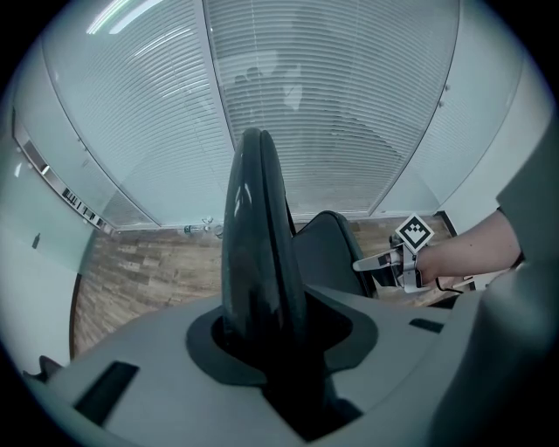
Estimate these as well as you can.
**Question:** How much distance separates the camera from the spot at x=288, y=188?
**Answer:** ~892 mm

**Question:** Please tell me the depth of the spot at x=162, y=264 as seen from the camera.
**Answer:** ~1028 mm

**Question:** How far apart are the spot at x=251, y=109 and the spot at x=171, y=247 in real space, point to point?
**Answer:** ~1403 mm

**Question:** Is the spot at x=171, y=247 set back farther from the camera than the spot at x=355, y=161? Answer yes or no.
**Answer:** Yes

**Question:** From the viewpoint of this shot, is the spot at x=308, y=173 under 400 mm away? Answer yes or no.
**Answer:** No

